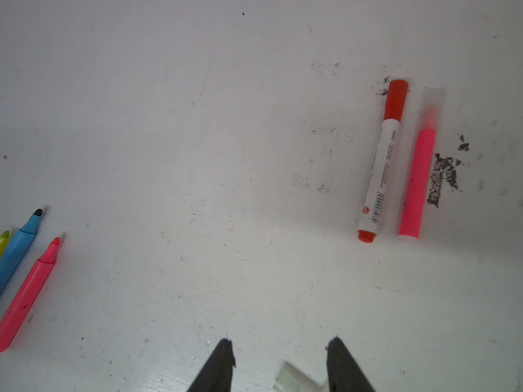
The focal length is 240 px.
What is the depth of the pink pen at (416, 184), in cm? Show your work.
Actual span ~ 12.7 cm
Edges: (407, 240), (430, 104)
Span in pixels = sqrt((430 - 407)**2 + (240 - 104)**2) = 138 px
Depth = focal length * actual span / span in pixels = 240 * 12.7 / 138 = 22.1 cm
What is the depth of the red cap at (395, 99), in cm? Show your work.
Actual span ~ 3.7 cm
Edges: (392, 118), (400, 79)
Span in pixels = sqrt((400 - 392)**2 + (118 - 79)**2) = 40 px
Depth = focal length * actual span / span in pixels = 240 * 3.7 / 40 = 22.2 cm
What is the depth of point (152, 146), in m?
0.270
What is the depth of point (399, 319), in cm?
20.4
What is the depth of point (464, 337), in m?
0.194
